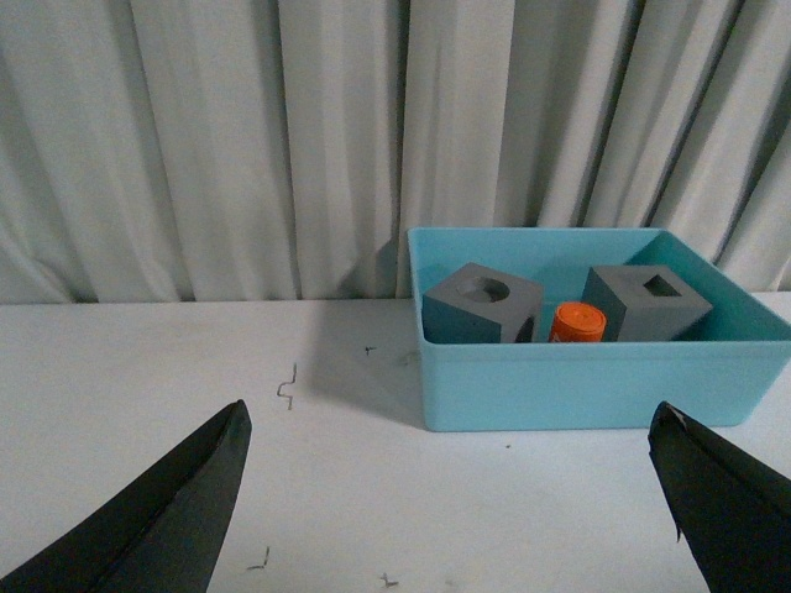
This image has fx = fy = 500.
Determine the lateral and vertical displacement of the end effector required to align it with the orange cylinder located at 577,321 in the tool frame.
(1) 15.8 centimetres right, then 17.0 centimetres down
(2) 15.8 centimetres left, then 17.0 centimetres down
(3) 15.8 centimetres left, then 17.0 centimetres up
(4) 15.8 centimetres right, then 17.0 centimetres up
(1)
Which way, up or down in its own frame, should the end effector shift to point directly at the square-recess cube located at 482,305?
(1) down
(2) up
(1)
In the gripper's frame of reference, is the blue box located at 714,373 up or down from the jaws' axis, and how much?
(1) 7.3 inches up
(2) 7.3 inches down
(2)
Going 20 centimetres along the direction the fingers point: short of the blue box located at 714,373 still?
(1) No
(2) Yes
(2)
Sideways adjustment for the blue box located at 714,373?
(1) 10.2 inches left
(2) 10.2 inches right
(2)
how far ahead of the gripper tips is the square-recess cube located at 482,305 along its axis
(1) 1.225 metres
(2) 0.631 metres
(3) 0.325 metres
(3)
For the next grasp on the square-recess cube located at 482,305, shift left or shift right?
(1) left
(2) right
(2)
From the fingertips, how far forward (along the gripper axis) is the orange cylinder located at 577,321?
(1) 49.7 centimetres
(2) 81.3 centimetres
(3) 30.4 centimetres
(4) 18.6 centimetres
(3)
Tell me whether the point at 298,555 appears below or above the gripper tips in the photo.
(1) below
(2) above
(1)
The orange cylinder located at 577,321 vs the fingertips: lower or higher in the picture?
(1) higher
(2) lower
(1)
